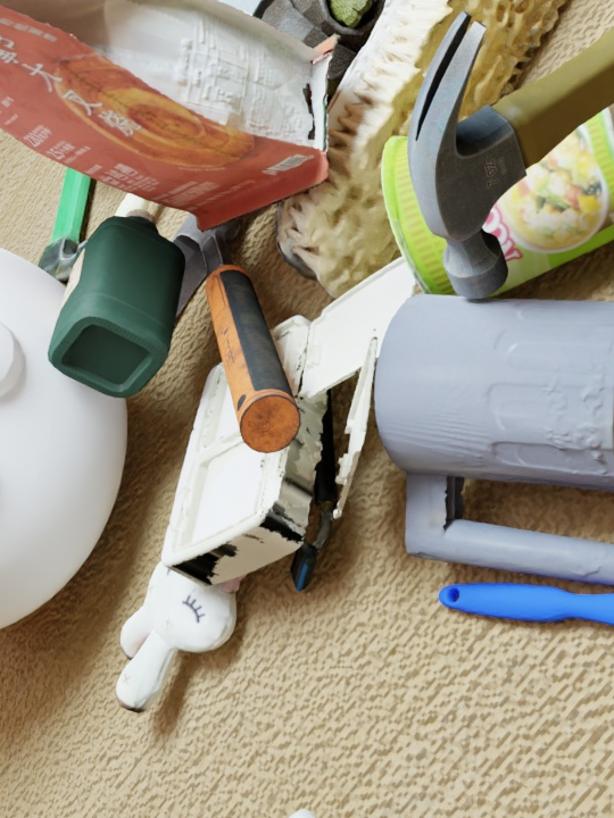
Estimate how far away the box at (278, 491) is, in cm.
55.2
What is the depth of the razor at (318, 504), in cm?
58.9
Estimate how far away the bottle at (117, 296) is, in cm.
64.2
